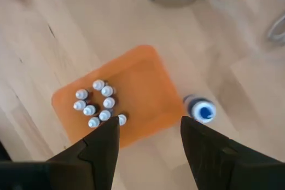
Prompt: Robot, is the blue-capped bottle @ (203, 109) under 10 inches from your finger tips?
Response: Yes.

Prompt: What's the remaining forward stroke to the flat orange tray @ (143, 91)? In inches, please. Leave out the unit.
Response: 8.6

